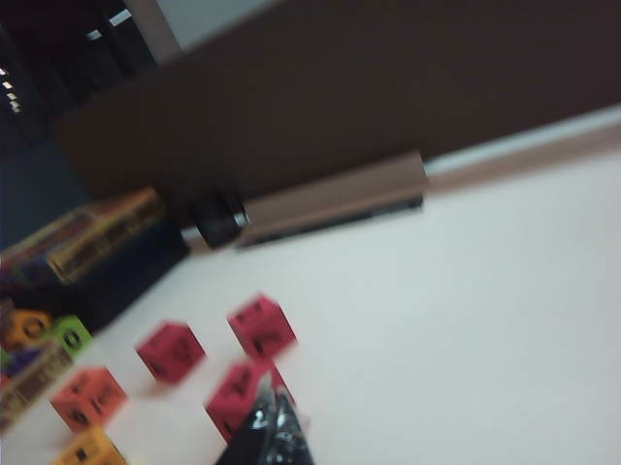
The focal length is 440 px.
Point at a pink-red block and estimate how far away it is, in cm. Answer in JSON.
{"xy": [233, 395], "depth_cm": 38.7}
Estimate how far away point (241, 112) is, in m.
0.82
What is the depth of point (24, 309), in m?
0.79
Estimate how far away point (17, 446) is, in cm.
55.4
